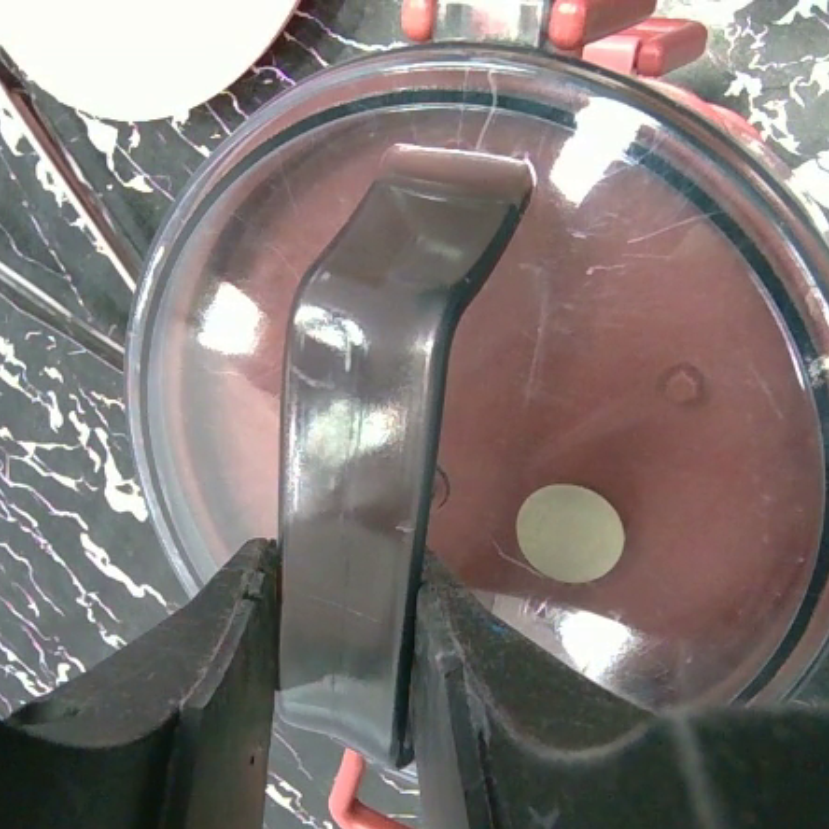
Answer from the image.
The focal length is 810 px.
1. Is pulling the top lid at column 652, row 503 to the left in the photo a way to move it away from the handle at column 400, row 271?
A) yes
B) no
B
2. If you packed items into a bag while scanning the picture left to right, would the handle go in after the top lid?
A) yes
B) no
B
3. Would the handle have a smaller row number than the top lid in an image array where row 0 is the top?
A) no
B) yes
B
